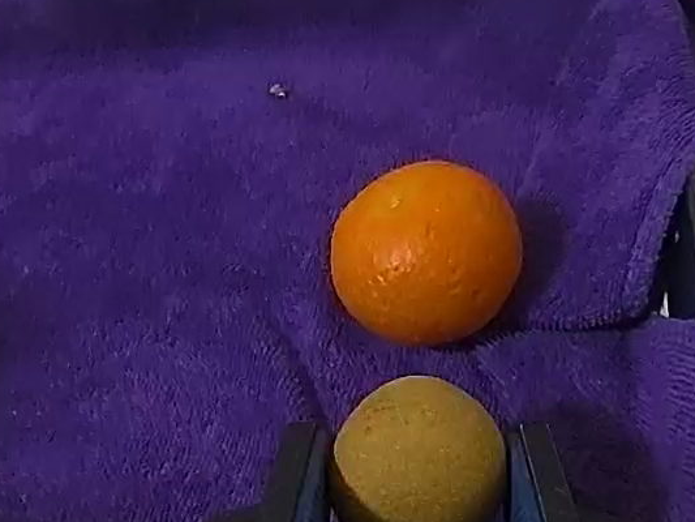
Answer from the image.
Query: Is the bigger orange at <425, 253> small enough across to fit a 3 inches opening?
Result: Yes.
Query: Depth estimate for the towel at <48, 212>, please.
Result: 21.7 centimeters.
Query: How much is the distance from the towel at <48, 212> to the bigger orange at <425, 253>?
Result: 12.6 centimeters.
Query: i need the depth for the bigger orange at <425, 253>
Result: 15.3 centimeters.
